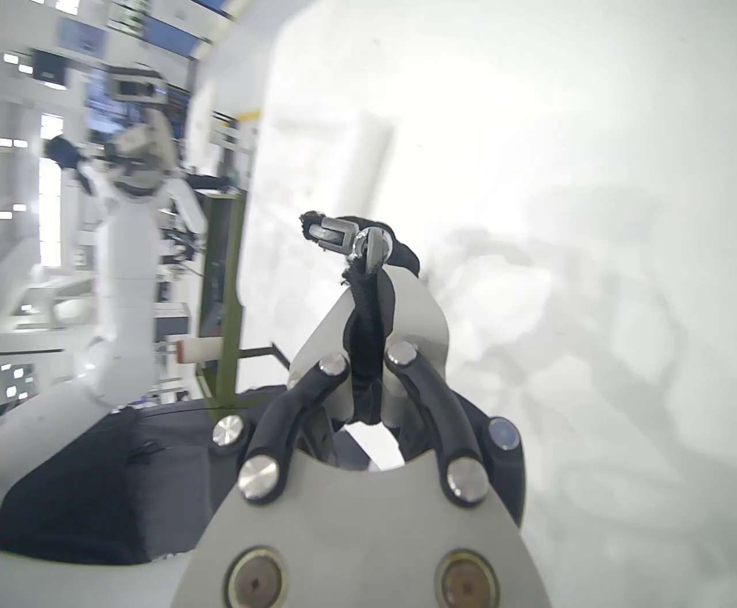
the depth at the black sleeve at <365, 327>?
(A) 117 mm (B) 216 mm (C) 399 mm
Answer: A
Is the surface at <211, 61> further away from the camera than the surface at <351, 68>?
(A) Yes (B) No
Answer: A
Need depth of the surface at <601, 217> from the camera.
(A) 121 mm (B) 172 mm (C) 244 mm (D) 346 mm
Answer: B
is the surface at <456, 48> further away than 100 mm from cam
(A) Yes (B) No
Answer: A
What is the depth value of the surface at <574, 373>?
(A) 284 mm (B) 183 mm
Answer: B
